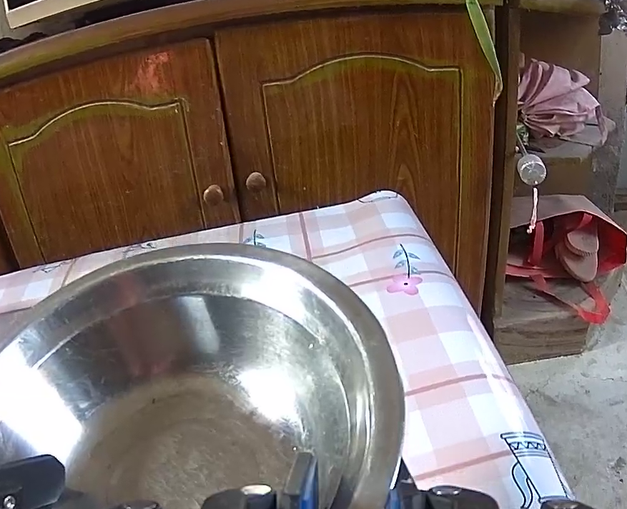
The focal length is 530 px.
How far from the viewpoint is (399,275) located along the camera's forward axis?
455mm

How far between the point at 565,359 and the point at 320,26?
0.766 meters

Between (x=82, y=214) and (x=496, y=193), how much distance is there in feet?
2.055

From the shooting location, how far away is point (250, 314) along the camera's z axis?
184mm

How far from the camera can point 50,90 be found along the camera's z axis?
2.083 ft

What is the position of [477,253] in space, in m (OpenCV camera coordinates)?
(0.258, -0.006, 0.819)

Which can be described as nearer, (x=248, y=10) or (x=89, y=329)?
(x=89, y=329)

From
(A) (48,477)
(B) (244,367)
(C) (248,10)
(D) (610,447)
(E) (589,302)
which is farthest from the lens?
(E) (589,302)

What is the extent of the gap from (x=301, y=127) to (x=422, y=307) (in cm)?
36.5

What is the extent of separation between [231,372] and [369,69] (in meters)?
0.565

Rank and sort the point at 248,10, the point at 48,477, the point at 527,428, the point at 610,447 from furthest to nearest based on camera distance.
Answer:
the point at 610,447 > the point at 248,10 > the point at 527,428 > the point at 48,477

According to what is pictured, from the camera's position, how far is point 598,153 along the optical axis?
4.041 ft

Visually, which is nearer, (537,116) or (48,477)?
(48,477)

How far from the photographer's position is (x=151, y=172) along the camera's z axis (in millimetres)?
706

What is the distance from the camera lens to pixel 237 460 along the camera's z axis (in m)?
0.164

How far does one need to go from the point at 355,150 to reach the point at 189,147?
0.734 ft

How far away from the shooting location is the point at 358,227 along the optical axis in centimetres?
54.5

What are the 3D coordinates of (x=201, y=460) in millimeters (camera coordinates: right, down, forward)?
(-39, 68, 166)

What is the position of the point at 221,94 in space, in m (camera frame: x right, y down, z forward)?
(-0.120, -0.210, 0.667)

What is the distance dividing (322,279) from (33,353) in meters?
0.110

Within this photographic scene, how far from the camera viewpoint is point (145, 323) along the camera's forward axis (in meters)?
0.191

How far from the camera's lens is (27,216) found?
71.6 centimetres

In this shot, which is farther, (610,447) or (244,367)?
(610,447)
